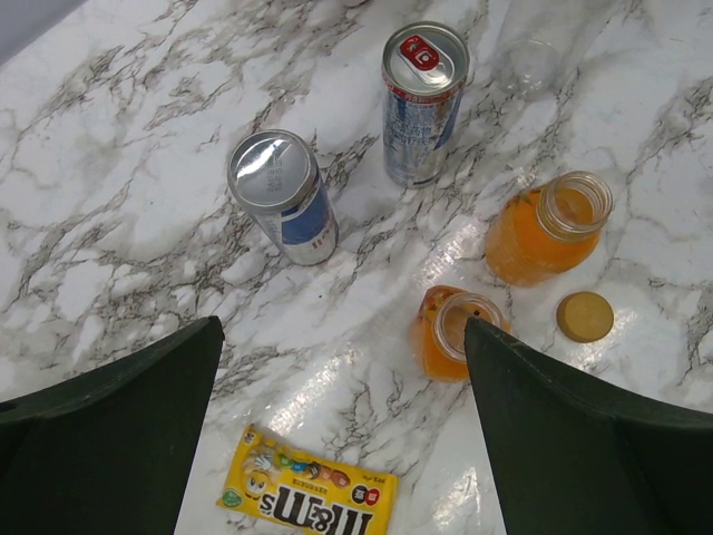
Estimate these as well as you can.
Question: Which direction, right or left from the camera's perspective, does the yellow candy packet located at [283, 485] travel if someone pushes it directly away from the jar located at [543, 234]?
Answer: Left

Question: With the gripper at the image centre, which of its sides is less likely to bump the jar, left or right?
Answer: Left

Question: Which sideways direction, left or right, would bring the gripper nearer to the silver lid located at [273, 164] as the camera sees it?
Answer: Left

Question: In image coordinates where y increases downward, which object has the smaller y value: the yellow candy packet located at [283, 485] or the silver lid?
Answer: The silver lid

